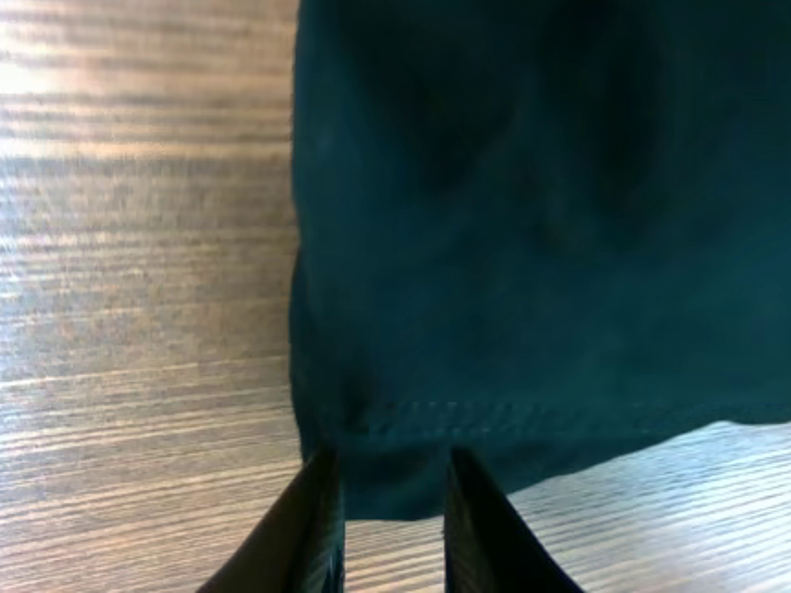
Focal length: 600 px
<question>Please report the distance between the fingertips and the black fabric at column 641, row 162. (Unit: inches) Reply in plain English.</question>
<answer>Measured at the fingertips, my distance to the black fabric at column 641, row 162 is 3.5 inches.</answer>
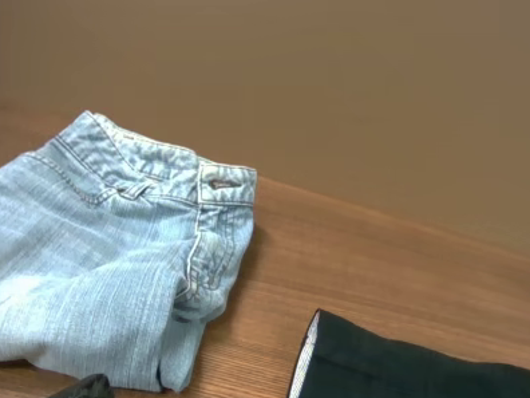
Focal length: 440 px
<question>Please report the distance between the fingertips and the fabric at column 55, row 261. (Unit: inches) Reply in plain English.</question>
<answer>Measured at the fingertips, my distance to the fabric at column 55, row 261 is 11.9 inches.</answer>
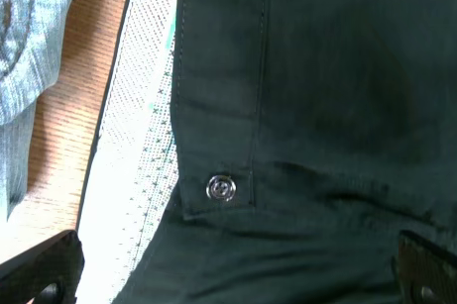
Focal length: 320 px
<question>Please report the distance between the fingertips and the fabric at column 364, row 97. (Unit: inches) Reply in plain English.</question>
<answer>Measured at the fingertips, my distance to the fabric at column 364, row 97 is 4.6 inches.</answer>
